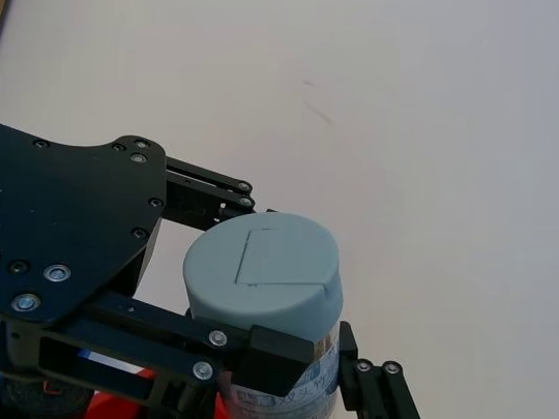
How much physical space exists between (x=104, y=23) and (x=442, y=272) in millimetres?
558

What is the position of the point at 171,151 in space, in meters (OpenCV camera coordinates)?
(-0.142, -0.076, 0.530)

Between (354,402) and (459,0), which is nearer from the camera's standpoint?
(354,402)

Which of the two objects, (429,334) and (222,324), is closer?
(222,324)

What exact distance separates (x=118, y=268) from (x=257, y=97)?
0.397 meters

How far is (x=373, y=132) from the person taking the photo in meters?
0.417

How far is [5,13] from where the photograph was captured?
0.672 m

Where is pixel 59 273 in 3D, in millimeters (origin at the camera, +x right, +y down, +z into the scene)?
(-54, 16, 98)

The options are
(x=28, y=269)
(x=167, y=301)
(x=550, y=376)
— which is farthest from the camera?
(x=167, y=301)

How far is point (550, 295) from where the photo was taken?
14.01 inches

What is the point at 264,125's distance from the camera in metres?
0.471

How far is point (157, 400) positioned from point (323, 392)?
50mm

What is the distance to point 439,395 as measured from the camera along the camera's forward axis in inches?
15.66

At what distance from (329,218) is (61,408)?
0.304m

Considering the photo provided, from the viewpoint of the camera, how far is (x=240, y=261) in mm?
113

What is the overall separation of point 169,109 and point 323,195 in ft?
0.789

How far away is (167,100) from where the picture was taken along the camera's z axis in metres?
0.530

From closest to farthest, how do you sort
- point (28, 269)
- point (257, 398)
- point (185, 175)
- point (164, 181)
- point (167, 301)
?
1. point (28, 269)
2. point (257, 398)
3. point (164, 181)
4. point (185, 175)
5. point (167, 301)

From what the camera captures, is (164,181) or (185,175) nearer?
(164,181)

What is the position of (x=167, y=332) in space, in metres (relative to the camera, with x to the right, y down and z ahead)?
(-0.028, 0.030, 0.099)

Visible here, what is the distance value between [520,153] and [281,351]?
1.130 feet

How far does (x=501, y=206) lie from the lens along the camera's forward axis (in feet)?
1.213

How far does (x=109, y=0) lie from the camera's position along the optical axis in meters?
0.570
